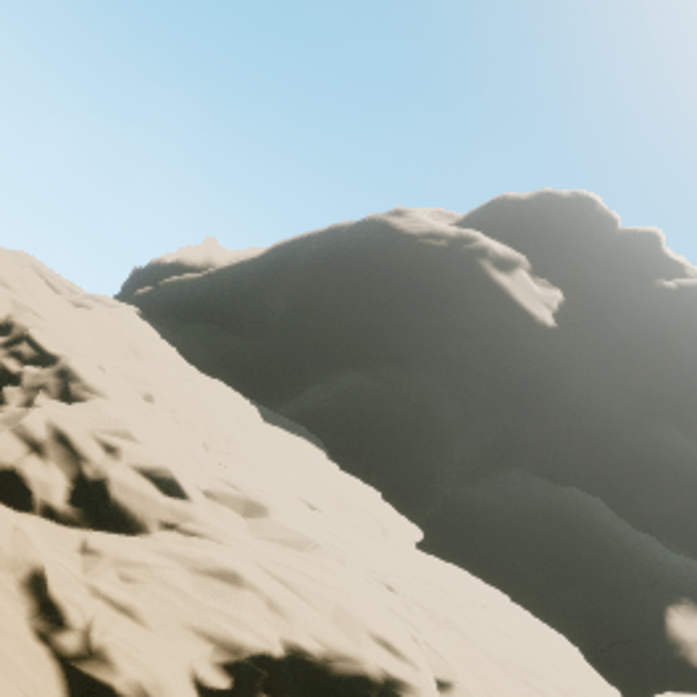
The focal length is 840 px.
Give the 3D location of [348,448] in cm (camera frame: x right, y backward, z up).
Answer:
(-22, -4114, -440)

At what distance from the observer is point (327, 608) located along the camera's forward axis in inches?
553

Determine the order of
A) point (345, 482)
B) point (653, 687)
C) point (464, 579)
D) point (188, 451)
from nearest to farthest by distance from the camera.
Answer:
point (188, 451) → point (464, 579) → point (345, 482) → point (653, 687)

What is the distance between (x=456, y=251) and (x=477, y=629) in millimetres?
34626

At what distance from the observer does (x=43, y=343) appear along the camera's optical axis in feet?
57.2

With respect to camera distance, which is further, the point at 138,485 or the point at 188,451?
the point at 188,451

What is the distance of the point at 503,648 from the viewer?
17491 mm

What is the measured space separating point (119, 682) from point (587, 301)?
164 feet

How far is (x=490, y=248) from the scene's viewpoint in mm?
51287

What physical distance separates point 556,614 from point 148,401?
22888 mm

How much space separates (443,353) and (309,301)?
27.0 feet

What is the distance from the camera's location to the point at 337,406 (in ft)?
137

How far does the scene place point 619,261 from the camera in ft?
209

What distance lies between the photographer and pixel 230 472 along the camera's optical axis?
59.9 ft

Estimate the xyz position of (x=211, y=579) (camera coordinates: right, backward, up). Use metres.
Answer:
(-2.15, -13.32, -3.41)

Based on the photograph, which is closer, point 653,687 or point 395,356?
point 653,687

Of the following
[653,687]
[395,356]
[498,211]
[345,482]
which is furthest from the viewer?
[498,211]

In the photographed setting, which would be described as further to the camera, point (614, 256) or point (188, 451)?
point (614, 256)

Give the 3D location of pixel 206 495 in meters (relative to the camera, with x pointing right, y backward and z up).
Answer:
(-2.83, -16.71, -2.73)

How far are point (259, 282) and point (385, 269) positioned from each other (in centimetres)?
894

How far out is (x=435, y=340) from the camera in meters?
48.7

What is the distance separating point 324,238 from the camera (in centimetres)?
5433

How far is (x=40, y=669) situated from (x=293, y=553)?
627cm
